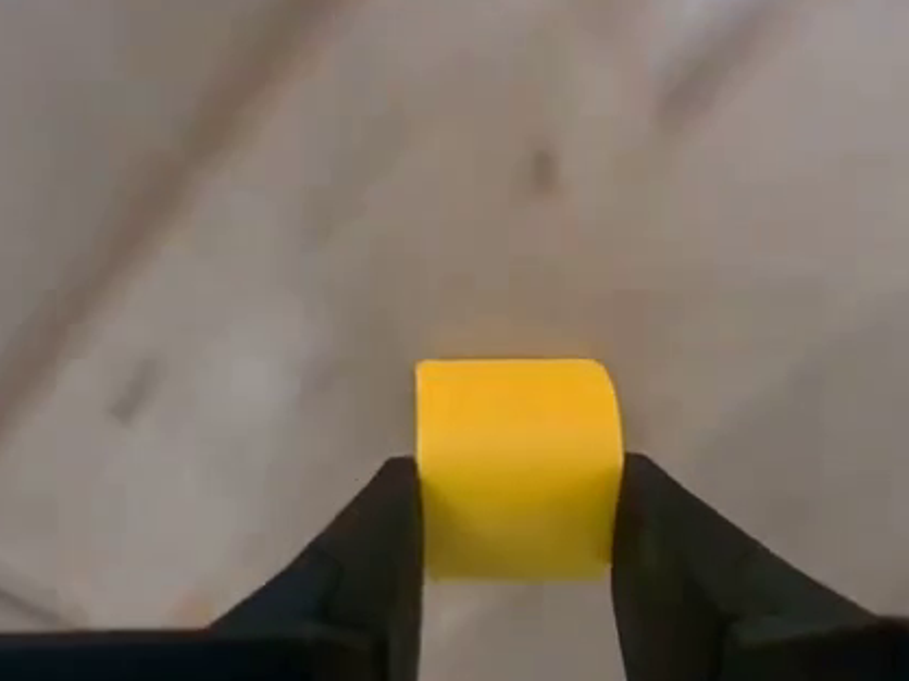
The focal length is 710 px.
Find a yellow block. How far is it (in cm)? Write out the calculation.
Location: (518, 431)
Opposite edges: (519, 360), (519, 577)
Size in the image = 577 - 360 = 217 px
Actual size ≈ 3.1 cm
Depth = focal length × actual size / size in the image = 710 × 3.1 / 217 = 10.1 cm
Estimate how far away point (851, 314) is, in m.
0.09
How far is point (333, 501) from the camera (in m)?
0.11
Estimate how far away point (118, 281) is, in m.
0.09
